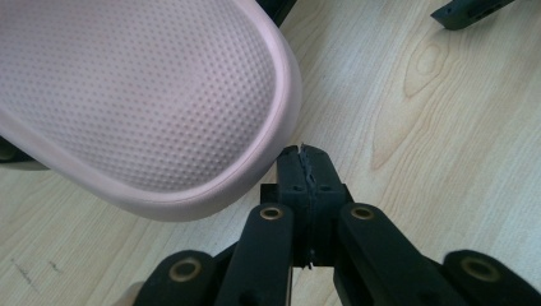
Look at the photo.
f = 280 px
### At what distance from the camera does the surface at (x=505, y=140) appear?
About 17 centimeters.

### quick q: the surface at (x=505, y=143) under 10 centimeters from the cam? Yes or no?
No.

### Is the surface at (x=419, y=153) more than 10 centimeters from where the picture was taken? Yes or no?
Yes.

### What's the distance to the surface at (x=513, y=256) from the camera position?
About 16 centimeters.

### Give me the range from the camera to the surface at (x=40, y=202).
About 23 centimeters.

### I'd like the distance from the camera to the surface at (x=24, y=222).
About 23 centimeters.

